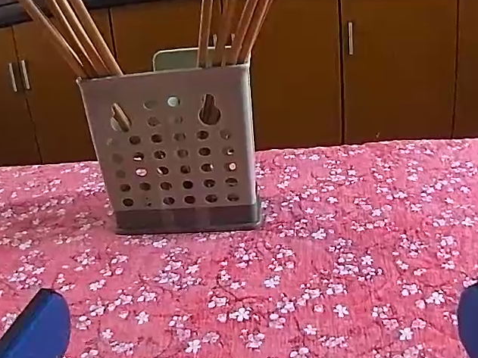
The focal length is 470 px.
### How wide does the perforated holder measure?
Around 0.127 m across.

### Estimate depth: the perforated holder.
It's about 0.355 m away.

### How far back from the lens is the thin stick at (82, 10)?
Depth: 0.308 m.

